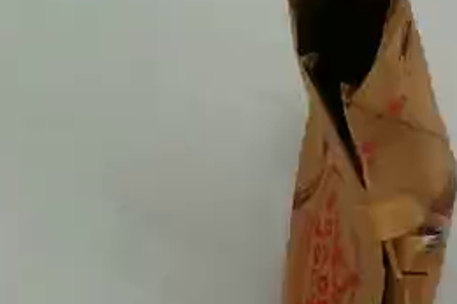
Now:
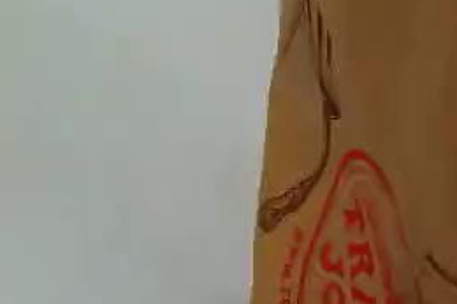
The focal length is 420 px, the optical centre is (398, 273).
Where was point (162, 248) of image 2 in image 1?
[106, 235]
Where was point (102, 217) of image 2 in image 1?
[29, 196]
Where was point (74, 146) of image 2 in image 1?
out of view
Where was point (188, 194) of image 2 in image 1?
[133, 166]
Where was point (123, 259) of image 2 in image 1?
[60, 248]
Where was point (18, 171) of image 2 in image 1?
out of view
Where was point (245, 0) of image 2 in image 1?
out of view
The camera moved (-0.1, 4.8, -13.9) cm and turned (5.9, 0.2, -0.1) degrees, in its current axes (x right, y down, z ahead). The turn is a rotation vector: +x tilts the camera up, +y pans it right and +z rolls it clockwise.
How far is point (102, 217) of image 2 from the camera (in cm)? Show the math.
Match in image 1: (29, 196)
Lens distortion: too large to triangulate
Estimated depth ~ 69.8 cm
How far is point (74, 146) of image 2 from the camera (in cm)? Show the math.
Match in image 1: out of view, so can't triangulate
Estimated depth ~ 68.5 cm
